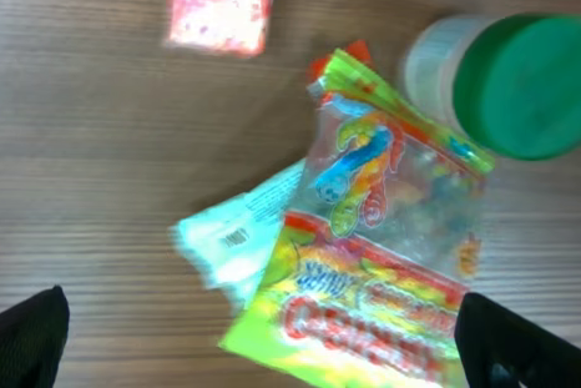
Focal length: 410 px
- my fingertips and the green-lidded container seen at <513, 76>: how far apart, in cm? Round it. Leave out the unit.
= 16
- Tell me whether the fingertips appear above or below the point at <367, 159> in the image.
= below
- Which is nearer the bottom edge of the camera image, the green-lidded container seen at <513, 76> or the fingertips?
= the fingertips
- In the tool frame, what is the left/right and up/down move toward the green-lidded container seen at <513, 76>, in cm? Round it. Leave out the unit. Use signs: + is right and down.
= 11, -3
